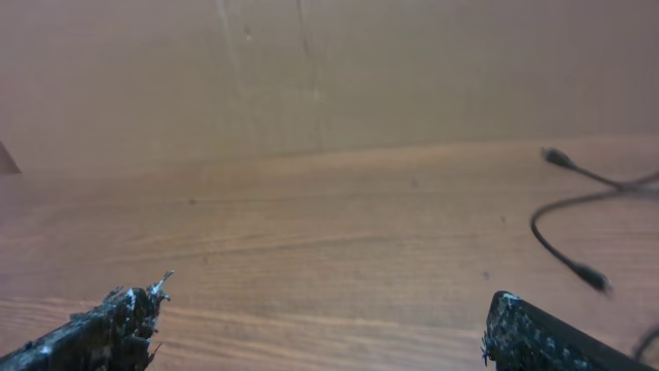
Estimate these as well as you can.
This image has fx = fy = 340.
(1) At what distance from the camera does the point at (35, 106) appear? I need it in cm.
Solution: 74.8
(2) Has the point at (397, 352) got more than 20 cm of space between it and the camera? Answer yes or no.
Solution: yes
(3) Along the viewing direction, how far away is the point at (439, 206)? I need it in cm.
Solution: 42.3
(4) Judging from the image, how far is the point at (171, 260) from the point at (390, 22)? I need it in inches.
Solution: 18.4
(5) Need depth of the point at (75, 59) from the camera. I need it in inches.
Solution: 26.2
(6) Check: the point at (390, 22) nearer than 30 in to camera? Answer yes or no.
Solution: yes
